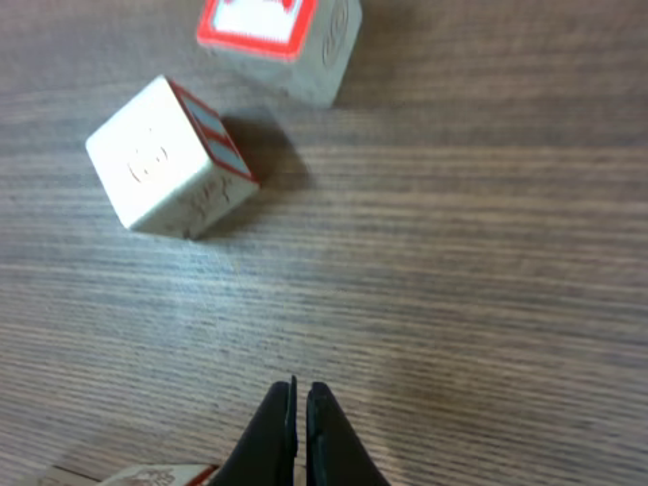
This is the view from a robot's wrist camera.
From where the picture was taken, the point at (29, 240) is about 6.4 in away.
Of the two, the point at (548, 409) and the point at (354, 42), the farther is the point at (354, 42).
Of the point at (50, 385) and the point at (632, 419), the more distant from the viewpoint is the point at (50, 385).
As the crow flies, the point at (277, 80) to the point at (50, 385) is 5.2 in.
The camera's distance to the point at (24, 444) comes out to 6.0 in.
